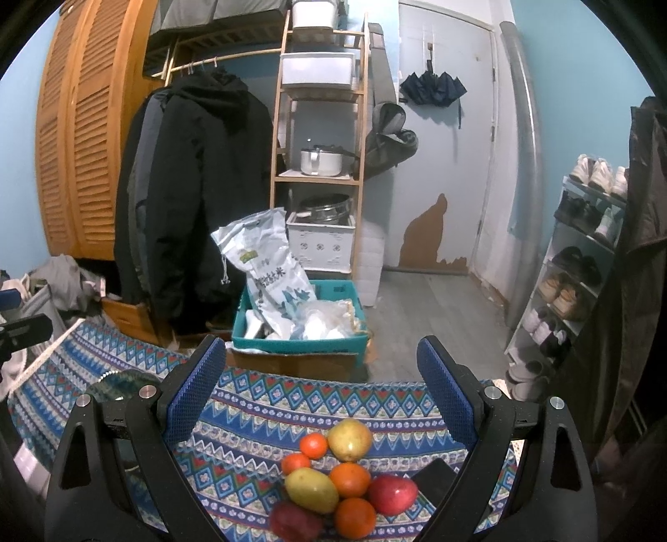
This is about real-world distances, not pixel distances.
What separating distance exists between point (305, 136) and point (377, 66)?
1.443 ft

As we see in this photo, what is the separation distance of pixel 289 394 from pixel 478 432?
1.434ft

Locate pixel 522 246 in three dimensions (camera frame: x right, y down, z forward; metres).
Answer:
(1.116, -0.129, 1.110)

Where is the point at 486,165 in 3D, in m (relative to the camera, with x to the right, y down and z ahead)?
(1.121, -0.713, 1.397)

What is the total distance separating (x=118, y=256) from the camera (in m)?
0.661

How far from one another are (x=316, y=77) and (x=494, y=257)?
1571 millimetres

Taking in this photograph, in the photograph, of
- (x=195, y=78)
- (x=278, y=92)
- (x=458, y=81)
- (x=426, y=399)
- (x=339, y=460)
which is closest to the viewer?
(x=339, y=460)

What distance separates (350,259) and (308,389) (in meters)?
0.507

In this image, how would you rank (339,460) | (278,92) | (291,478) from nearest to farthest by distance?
(291,478) < (339,460) < (278,92)

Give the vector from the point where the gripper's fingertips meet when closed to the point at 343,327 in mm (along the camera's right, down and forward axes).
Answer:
(53, 115, 531)

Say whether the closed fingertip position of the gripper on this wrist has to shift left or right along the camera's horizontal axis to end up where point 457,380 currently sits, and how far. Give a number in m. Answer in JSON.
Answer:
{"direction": "right", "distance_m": 0.047}

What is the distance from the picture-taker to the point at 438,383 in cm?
8.6

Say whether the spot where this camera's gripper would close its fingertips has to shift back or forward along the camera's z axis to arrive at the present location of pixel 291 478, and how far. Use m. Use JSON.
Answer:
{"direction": "forward", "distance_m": 0.121}

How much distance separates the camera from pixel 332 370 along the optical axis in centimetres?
67.1

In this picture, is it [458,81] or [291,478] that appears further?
[458,81]

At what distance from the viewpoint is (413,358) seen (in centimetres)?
103.2

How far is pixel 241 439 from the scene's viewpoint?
344 millimetres

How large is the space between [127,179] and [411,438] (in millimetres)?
977

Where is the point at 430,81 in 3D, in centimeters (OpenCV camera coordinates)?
(61.9, -107.9, 109.0)

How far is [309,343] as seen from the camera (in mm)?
616

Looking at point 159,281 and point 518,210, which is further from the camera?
point 518,210

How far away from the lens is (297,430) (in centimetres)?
38.3

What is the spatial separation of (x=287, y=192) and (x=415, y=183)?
0.899m

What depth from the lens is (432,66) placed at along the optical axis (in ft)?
3.680

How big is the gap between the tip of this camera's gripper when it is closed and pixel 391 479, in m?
0.299

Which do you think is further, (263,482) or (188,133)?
(188,133)

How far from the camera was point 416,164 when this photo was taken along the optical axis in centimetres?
144.7
